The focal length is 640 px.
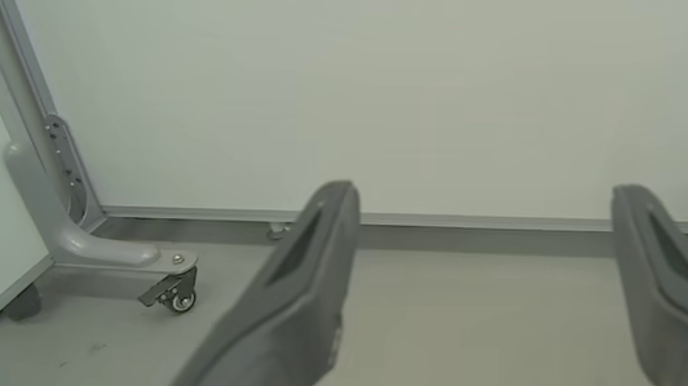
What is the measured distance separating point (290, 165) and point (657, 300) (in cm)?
86.8

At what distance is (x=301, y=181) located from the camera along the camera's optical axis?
94.2 centimetres

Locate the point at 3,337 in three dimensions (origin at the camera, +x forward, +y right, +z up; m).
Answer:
(0.987, -0.468, -0.200)

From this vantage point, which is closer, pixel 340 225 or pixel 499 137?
pixel 340 225

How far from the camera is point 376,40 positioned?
2.605 feet

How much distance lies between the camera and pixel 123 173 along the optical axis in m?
1.043

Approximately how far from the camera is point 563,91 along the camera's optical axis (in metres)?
0.747

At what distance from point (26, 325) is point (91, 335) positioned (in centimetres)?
11.4

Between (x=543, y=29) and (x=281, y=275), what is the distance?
0.699 m

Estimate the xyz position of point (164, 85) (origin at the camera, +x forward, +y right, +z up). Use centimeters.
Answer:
(93.2, -24.5, 15.1)

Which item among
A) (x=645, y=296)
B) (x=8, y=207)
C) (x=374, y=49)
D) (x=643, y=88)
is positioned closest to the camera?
(x=645, y=296)

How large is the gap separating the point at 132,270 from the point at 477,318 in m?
0.480

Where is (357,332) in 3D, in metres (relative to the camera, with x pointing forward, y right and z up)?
(0.843, 0.021, -0.181)

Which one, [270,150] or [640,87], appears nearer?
[640,87]

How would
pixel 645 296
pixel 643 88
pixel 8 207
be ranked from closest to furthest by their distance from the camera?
pixel 645 296
pixel 643 88
pixel 8 207

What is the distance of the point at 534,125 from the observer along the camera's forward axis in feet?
2.569

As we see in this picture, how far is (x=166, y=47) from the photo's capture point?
35.40 inches

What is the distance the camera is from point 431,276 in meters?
0.911

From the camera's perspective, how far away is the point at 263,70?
86.8 cm

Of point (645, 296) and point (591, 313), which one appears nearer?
point (645, 296)

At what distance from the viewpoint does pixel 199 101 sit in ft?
3.044

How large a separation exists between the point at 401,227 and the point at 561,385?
39.9 cm

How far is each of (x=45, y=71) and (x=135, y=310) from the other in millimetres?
368
